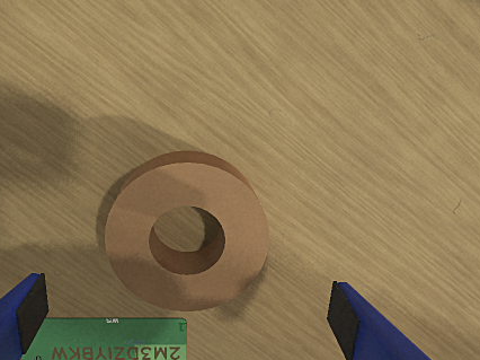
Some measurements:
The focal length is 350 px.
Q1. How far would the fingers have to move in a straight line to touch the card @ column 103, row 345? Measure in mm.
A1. 88

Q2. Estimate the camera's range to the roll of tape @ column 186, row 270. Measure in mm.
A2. 156

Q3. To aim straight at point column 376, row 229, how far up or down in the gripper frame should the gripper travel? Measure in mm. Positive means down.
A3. -1

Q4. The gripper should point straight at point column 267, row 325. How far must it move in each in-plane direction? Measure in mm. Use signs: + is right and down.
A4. 40, 53

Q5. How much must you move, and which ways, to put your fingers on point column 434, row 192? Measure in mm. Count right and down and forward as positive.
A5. 113, -20, 48

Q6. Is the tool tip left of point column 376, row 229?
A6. yes

